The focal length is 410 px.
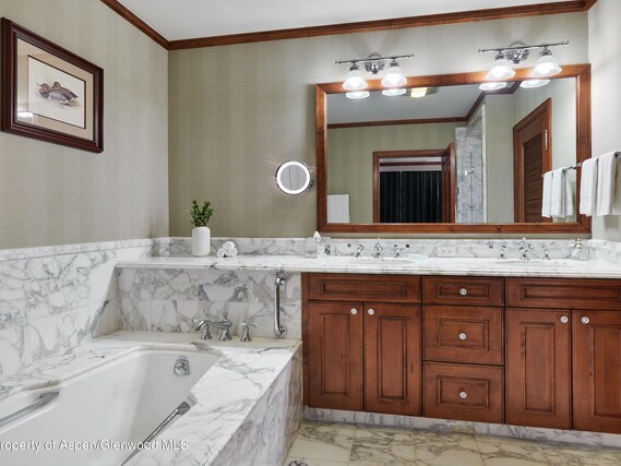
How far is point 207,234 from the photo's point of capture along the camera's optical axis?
2808 millimetres

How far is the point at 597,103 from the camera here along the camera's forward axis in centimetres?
252

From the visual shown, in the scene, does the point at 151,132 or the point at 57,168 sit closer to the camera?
the point at 57,168

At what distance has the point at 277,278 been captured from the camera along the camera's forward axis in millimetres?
2286

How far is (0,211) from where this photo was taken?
1.72 metres

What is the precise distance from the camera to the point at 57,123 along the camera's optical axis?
2.01 meters

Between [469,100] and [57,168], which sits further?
[469,100]

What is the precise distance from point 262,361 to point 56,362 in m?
0.97

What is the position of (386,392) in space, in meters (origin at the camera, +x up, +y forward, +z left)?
(-0.85, 2.22, -0.41)

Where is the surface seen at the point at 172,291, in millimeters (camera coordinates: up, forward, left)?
(-355, 2460, 829)

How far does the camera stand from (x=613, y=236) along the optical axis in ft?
7.69

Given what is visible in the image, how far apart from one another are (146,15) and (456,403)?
2.98m

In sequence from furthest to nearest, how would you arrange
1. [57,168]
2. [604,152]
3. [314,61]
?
[314,61] > [604,152] > [57,168]

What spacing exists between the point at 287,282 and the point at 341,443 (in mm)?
869

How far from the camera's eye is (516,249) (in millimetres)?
2653

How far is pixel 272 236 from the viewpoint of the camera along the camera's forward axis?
2949 mm

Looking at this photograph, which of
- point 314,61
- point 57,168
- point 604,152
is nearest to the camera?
point 57,168

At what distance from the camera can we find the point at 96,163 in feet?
7.59

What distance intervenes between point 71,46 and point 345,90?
165cm

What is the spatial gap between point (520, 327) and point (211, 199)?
6.99 ft

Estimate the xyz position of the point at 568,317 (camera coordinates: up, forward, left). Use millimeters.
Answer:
(-411, 2063, -1258)

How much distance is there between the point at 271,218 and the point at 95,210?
3.74 feet
